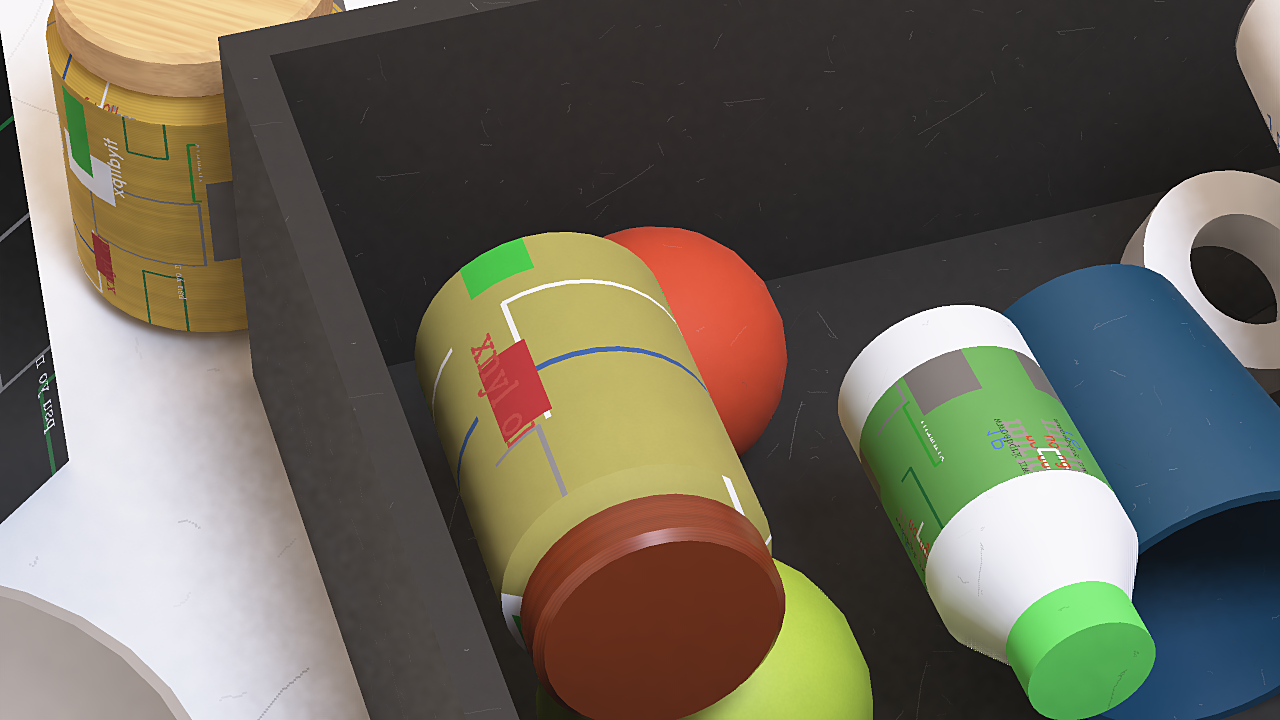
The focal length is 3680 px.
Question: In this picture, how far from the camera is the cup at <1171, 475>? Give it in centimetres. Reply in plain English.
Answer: Looks like 84.8 cm.

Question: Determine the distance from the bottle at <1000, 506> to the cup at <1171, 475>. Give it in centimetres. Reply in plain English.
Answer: ~5.7 cm

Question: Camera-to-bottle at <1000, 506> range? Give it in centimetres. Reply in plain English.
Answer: Looks like 81.0 cm.

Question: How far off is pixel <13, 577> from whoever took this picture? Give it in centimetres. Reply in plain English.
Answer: 93.4 cm or so.

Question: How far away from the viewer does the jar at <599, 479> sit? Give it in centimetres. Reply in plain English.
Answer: The camera is 77.2 cm from the jar at <599, 479>.

